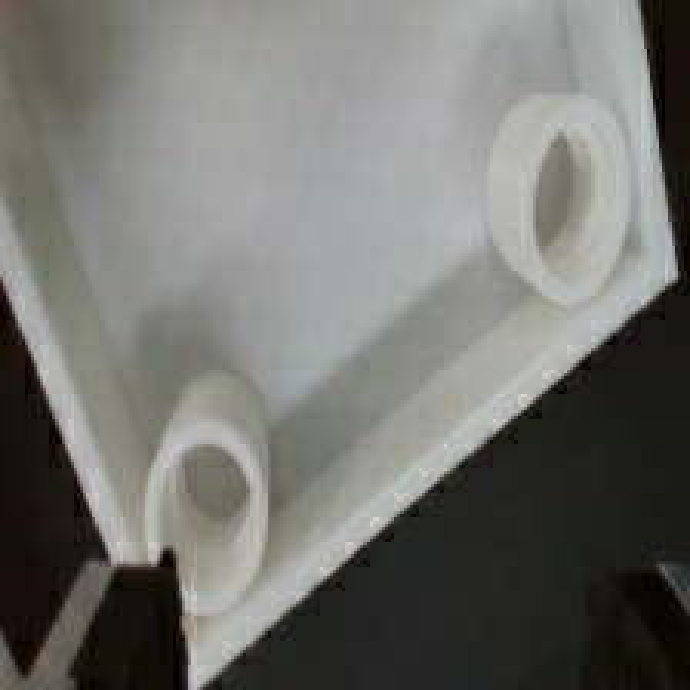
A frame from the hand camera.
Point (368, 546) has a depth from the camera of 175 mm.
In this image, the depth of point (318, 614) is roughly 176 mm.
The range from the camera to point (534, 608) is 189 mm.
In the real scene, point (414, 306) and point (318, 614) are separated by 71 mm, point to point.
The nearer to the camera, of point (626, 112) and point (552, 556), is point (626, 112).
